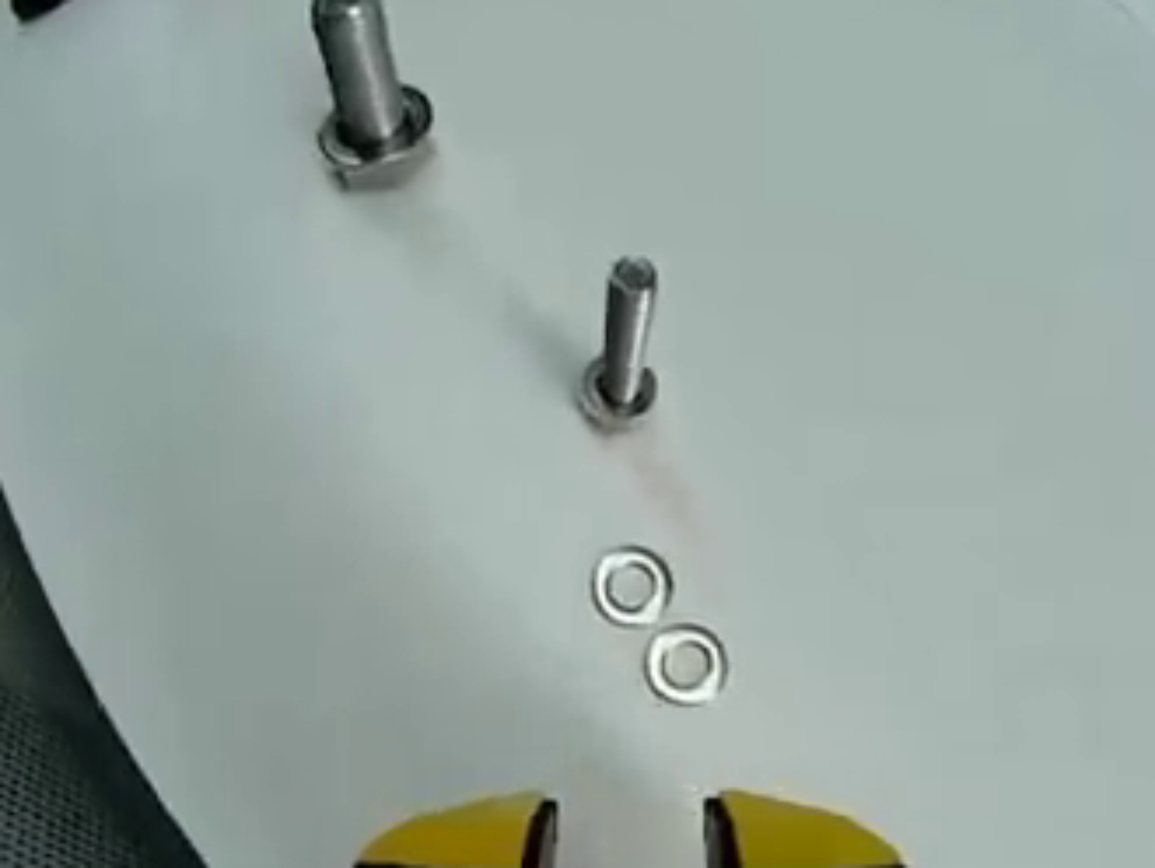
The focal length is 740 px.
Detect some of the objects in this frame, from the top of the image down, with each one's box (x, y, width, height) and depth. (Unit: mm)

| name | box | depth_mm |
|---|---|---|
| metal bolt | [581, 256, 77, 171] | 175 |
| metal washer | [644, 623, 84, 84] | 174 |

